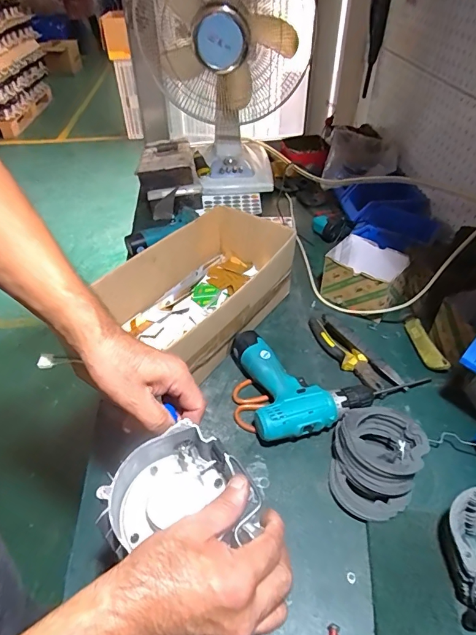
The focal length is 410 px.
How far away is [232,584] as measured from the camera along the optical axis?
265mm

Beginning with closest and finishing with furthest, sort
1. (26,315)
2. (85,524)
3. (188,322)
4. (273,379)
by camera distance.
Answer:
1. (85,524)
2. (273,379)
3. (188,322)
4. (26,315)

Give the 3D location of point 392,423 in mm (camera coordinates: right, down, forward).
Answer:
(215, 147, 566)

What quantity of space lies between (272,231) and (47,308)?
0.510m

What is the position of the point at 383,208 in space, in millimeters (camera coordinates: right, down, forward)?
(353, -265, 995)

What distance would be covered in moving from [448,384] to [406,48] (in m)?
0.884

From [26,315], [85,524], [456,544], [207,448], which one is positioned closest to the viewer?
[207,448]

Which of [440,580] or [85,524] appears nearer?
[440,580]

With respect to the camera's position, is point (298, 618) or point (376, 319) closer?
point (298, 618)

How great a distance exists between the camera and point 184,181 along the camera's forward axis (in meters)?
1.069

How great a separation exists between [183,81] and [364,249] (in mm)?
627

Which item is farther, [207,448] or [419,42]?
[419,42]

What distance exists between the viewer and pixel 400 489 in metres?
0.517

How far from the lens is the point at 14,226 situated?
36.3cm

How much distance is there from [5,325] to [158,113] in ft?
3.726

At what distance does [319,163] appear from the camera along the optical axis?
128.7cm

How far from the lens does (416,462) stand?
51.0 cm

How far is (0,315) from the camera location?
1.861m

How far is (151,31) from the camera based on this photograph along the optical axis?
4.214 feet

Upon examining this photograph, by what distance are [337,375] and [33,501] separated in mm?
1036

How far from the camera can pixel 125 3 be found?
134.4 centimetres

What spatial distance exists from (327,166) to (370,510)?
0.943 m

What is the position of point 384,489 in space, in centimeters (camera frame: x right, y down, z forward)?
(18.5, 21.7, 51.6)
